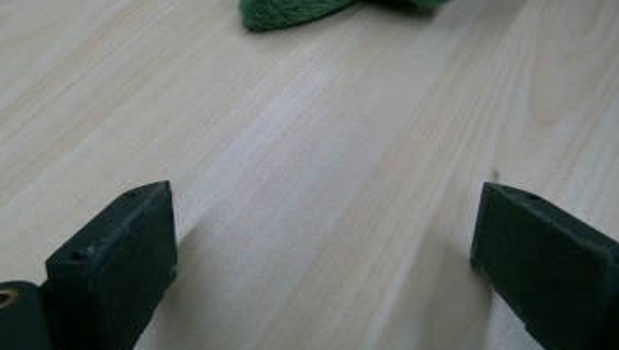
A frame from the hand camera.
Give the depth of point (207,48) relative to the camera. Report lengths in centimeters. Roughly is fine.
14 cm
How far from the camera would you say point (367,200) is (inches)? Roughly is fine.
4 in
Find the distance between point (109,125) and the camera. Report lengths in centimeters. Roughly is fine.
12 cm
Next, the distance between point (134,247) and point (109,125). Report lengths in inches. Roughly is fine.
3 in
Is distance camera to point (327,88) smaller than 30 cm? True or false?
true
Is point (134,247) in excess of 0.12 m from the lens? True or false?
false
